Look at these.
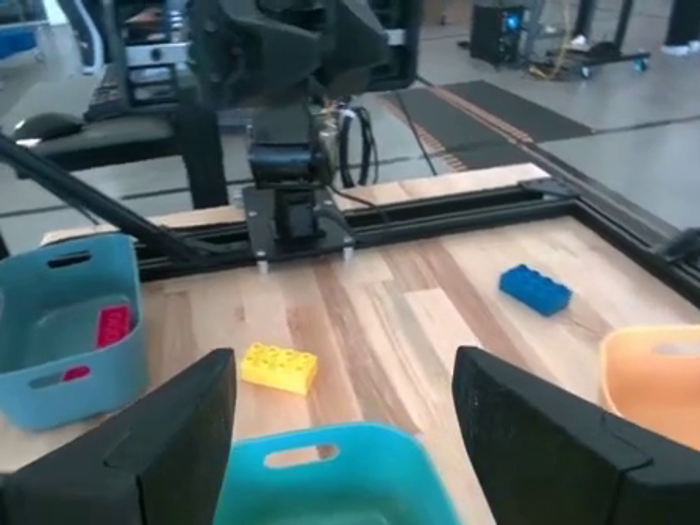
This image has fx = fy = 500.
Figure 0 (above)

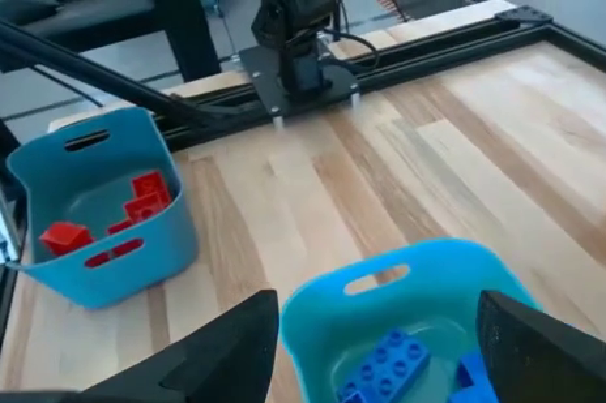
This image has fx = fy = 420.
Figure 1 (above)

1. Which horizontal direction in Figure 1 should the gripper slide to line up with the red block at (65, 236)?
Left.
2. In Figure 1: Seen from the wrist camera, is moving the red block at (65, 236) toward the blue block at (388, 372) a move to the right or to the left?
Right.
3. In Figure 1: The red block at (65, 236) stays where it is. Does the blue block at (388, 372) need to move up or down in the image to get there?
Up.
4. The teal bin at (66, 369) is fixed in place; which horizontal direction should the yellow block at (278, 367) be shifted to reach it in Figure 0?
Left.
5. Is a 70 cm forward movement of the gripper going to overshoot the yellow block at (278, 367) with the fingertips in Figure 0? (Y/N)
Y.
